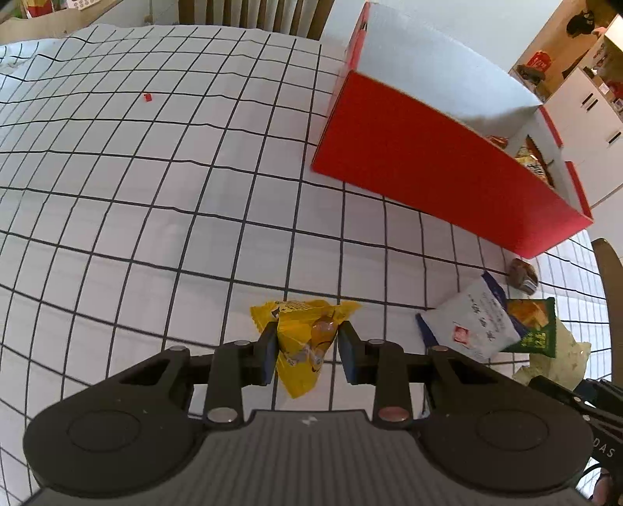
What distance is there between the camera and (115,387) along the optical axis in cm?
6.2

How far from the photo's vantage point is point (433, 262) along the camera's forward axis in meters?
0.239

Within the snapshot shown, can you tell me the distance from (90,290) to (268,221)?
0.145 m

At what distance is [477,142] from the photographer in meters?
0.160

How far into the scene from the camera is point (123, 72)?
0.246m

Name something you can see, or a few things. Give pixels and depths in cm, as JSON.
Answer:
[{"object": "yellow snack packet", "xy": [302, 343], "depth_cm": 12.4}]

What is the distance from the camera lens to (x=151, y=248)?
18.7cm

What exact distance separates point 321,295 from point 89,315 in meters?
0.168

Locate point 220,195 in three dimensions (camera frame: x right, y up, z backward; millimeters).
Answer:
(-68, 50, -215)

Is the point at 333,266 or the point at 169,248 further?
the point at 333,266

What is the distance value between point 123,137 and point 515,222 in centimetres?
37.6

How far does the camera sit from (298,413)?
2.40 inches

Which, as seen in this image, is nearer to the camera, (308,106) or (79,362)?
(79,362)

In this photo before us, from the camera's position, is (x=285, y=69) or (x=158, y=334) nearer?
(x=158, y=334)

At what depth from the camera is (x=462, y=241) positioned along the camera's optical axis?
0.844 feet

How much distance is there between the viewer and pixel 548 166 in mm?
252

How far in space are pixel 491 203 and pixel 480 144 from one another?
72 mm

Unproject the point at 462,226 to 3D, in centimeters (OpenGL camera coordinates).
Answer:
(15.2, 3.2, -25.9)
